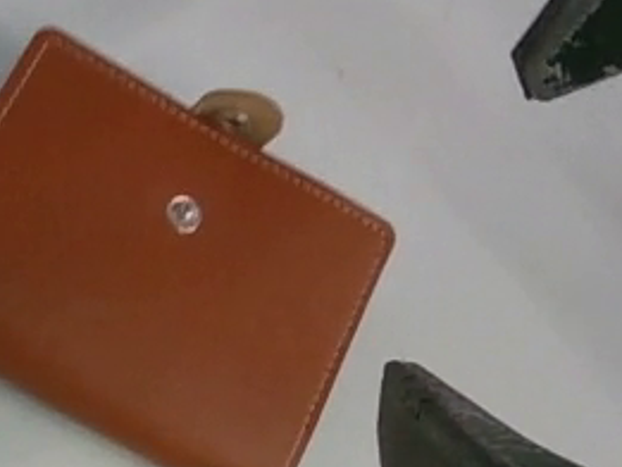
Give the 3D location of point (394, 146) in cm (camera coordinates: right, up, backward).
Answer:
(2.5, 2.8, -33.7)

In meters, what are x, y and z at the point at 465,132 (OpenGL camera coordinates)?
(0.051, 0.034, -0.358)

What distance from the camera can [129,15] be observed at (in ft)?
0.981

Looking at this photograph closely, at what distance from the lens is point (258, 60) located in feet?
1.049

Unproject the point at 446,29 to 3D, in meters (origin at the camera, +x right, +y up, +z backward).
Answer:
(0.046, 0.072, -0.376)

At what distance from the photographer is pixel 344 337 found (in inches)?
10.06

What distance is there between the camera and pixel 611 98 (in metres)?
0.412

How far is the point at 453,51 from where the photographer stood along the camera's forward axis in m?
0.373

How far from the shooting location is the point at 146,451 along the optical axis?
23.5 centimetres

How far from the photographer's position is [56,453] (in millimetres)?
234

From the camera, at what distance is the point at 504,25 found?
395 mm

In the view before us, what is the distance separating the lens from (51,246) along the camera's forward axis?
0.753ft
